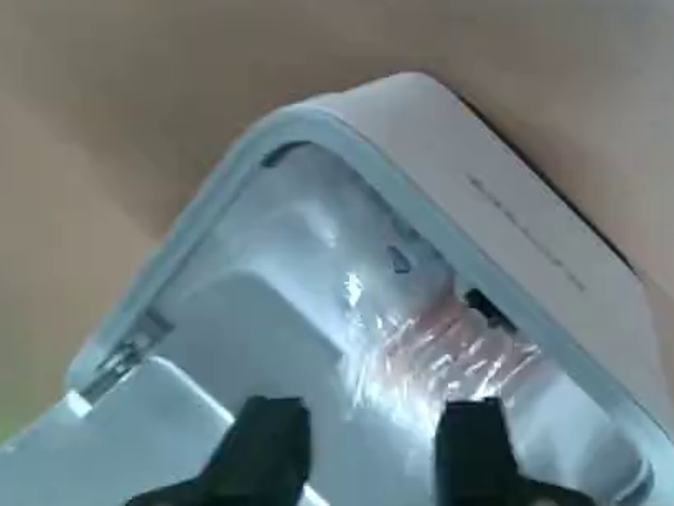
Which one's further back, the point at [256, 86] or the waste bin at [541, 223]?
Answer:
point at [256, 86]
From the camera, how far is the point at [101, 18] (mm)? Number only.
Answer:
302
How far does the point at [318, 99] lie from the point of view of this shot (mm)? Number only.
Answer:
160
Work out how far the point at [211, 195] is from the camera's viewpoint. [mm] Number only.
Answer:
170
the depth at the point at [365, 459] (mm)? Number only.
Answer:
266
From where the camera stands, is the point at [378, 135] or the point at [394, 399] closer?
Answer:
point at [378, 135]
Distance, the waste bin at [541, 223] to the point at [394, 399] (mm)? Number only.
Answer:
131
